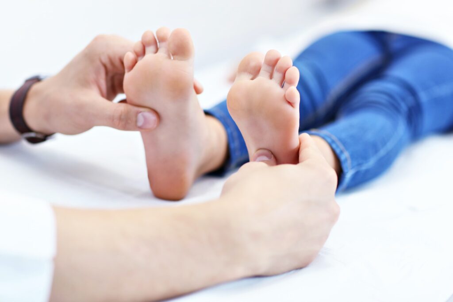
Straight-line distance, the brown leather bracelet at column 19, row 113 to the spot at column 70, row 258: 29 cm.
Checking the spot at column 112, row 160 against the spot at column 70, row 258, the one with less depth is the spot at column 70, row 258.
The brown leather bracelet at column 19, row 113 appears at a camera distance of 73 cm.
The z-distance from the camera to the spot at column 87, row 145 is 82 cm.
